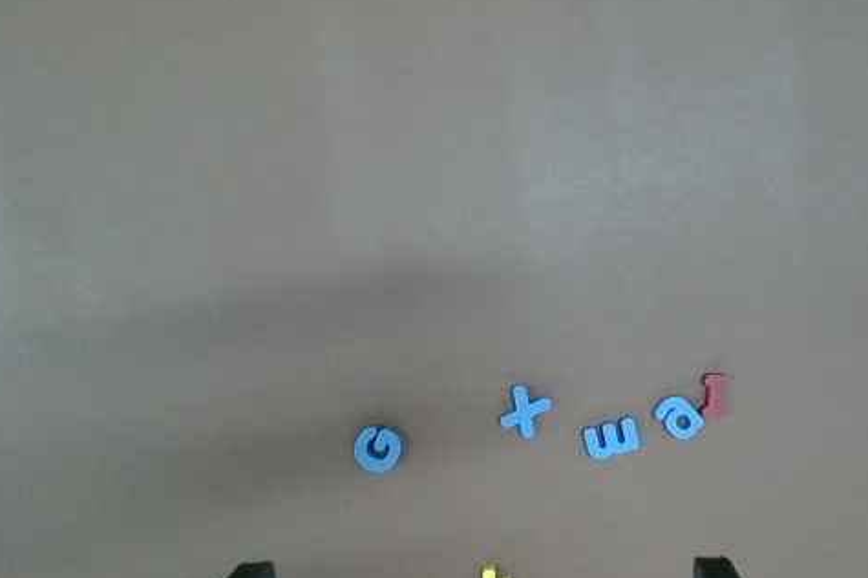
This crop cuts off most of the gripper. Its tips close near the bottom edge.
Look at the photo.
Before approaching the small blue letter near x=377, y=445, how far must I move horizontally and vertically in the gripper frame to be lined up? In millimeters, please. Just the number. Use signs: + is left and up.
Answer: [+96, -72]
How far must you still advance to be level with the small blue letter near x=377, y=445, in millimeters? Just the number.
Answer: 327
